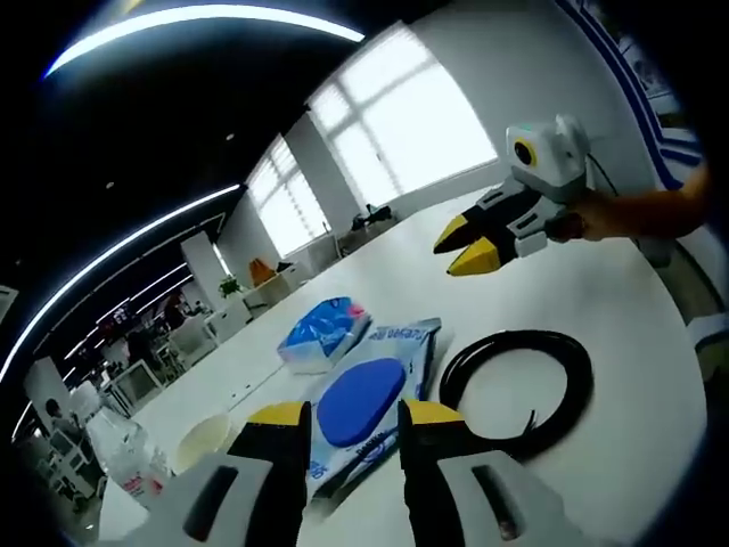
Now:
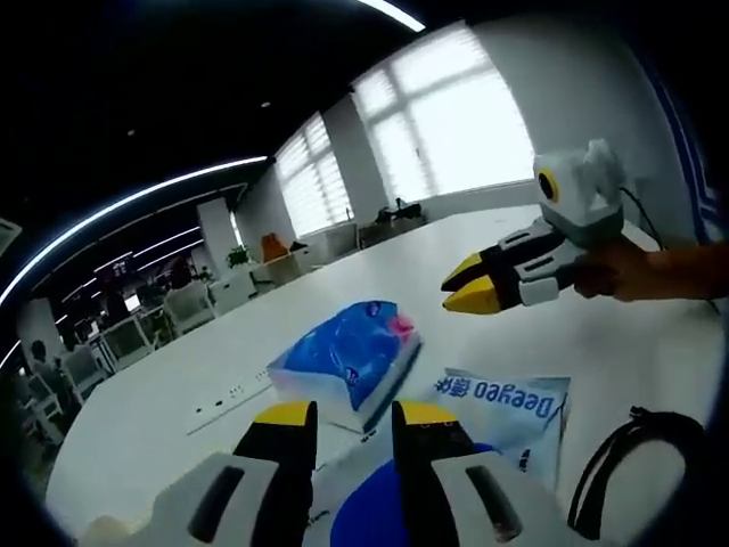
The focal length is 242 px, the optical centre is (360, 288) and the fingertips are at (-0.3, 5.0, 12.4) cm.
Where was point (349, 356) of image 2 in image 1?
[322, 330]
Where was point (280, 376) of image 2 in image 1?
[286, 352]
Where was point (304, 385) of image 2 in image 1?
[299, 353]
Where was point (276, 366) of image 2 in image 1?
[284, 346]
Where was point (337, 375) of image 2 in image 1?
[315, 339]
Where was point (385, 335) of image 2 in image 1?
[345, 317]
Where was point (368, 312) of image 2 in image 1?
[331, 304]
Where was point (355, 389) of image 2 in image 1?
[326, 345]
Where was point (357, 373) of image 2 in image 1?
[326, 337]
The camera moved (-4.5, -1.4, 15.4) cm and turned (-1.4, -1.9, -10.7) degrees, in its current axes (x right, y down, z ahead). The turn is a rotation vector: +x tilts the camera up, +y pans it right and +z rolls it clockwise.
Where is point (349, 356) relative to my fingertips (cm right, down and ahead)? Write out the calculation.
Same point in image 1: (322, 330)
Lens distortion: small
Without the rotation = (322, 330) rotated by (1.4, 1.9, 10.7) degrees = (324, 317)
Parallax in y = 317 - 356 = -39 px
Pixels from centre = 317 - 288 = 29 px
Depth = (focal length * move down - pixels from centre * move ahead) / parallax = (242 * (-1.4) - 29 * 15.4) / (-39) = (-338.8 - 446.6) / (-39) = -785.4 / (-39) = 20.1 cm
Right of the camera ≈ -1.0 cm
Down from the camera ≈ 5.9 cm
From the fingertips = (right, down, depth) - fingertips = (-1.0, 5.9, 20.1) - (-0.3, 5.0, 12.4) = (-0.7, 0.9, 7.7) cm
Would the fingertips close on that exact spot? no
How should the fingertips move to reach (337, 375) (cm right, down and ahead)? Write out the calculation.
Same point in image 1: (315, 339)
Lens distortion: small
Without the rotation = (315, 339) rotated by (1.4, 1.9, 10.7) degrees = (315, 324)
Parallax in y = 324 - 375 = -51 px
Pixels from centre = 324 - 288 = 36 px
Depth = (focal length * move down - pixels from centre * move ahead) / parallax = (242 * (-1.4) - 36 * 15.4) / (-51) = (-338.8 - 554.4) / (-51) = -893.2 / (-51) = 17.5 cm
Right of the camera ≈ -1.7 cm
Down from the camera ≈ 6.6 cm
From the fingertips = (right, down, depth) - fingertips = (-1.7, 6.6, 17.5) - (-0.3, 5.0, 12.4) = (-1.4, 1.6, 5.1) cm
Would the fingertips close on that exact spot? no
